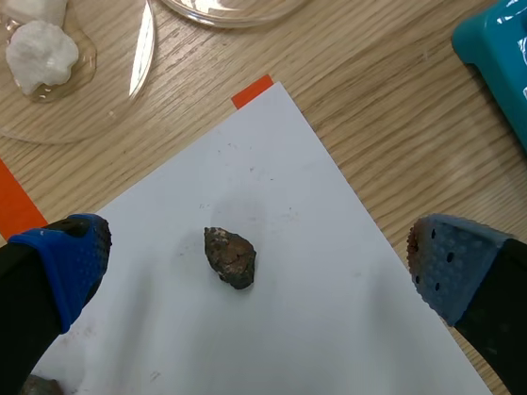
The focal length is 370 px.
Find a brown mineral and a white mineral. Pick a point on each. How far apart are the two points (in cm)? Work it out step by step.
Brown mineral: pixel (230, 257), depth ≈ 14.4 cm
White mineral: pixel (41, 49), depth ≈ 14.2 cm
Offset in the image plane ≈ 10.9 cm
Depth offset = 14.4 - 14.2 = 0.2 cm
Distance = √(offset in the image plane² + depth offset²) = √(10.9² + 0.2²) = 10.9 cm
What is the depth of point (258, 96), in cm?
15.8
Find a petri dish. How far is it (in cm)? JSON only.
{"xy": [113, 85], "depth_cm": 15.7}
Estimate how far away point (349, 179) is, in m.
0.161
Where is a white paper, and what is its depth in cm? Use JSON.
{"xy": [301, 378], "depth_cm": 16.5}
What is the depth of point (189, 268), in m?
0.162
